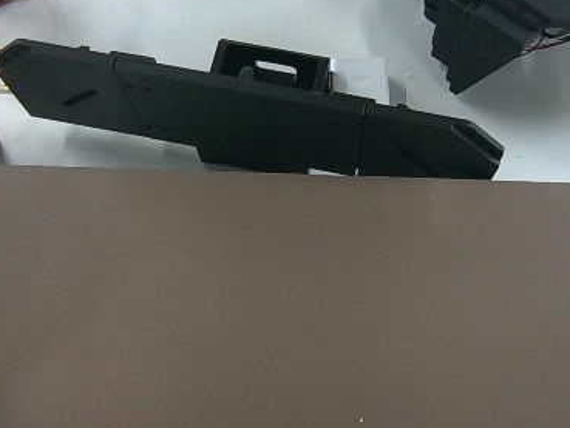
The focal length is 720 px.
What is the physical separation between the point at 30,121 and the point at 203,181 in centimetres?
22.6

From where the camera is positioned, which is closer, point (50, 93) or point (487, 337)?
point (487, 337)

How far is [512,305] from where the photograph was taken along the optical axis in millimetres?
503

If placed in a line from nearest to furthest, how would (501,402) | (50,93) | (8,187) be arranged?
(501,402), (8,187), (50,93)

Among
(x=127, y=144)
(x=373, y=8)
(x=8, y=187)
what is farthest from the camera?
(x=373, y=8)

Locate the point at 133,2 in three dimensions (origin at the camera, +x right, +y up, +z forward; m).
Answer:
(-0.149, 0.209, 0.715)

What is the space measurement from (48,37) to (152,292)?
0.324 m

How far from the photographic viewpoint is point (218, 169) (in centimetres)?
64.6

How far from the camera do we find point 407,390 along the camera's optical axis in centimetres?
48.6

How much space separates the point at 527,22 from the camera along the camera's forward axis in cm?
55.7

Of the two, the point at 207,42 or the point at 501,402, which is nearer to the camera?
the point at 501,402

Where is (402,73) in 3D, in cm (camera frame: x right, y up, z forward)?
(11.2, 13.4, 67.9)

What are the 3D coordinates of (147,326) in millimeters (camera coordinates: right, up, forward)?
(-95, -78, 507)

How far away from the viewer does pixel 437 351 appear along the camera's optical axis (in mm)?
494

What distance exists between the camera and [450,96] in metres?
0.670

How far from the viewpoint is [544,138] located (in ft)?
2.147

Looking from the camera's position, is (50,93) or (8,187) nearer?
(8,187)

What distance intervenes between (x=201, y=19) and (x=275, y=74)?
13.9 cm

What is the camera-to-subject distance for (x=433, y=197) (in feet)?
1.742

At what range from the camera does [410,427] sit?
1.569ft

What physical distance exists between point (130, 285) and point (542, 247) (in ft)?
0.979

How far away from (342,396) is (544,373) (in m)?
0.140

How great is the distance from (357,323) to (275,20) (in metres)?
0.339
